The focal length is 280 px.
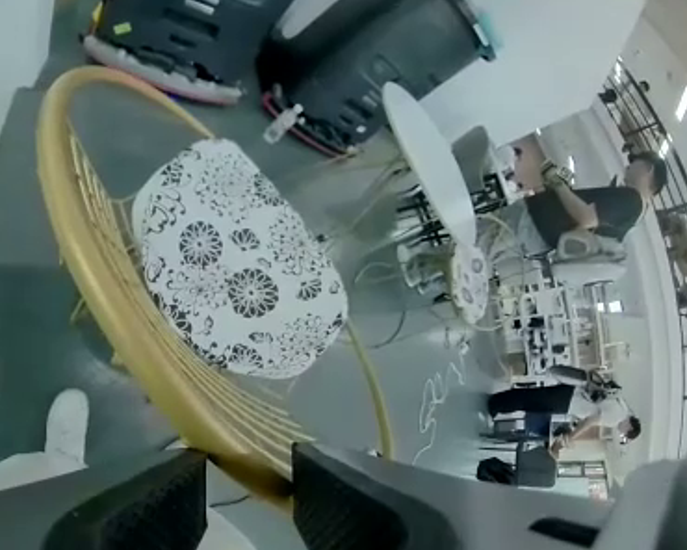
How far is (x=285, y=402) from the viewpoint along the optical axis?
3.197ft

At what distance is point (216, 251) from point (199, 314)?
0.10m

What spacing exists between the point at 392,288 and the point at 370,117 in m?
0.99

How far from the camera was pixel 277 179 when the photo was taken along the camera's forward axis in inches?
49.61

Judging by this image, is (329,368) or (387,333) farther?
(387,333)

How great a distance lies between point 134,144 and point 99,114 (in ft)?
0.59

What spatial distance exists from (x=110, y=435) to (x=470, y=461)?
299.6 centimetres

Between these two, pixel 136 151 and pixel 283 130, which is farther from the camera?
pixel 283 130

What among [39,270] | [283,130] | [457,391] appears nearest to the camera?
[39,270]

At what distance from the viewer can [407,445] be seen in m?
1.56

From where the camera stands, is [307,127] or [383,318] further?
[383,318]

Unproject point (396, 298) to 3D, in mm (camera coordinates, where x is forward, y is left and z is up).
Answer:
(1811, -333, -142)

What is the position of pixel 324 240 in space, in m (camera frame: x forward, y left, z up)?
(1.383, 0.091, 0.168)

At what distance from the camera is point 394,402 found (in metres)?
1.53

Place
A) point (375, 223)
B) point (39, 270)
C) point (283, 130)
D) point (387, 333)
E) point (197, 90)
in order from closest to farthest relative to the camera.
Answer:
point (39, 270), point (197, 90), point (283, 130), point (387, 333), point (375, 223)

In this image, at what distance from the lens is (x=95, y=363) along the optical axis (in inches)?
19.82

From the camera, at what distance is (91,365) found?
0.49 m

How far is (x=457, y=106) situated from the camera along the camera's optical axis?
259.8 centimetres

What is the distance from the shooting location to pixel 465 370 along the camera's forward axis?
2.55 m

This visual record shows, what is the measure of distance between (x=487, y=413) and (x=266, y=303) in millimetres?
3432

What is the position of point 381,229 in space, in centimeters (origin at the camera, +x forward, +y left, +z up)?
(190.5, -25.3, 29.8)

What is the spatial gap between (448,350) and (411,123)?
6.507 feet

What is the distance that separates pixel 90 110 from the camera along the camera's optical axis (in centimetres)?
64.6
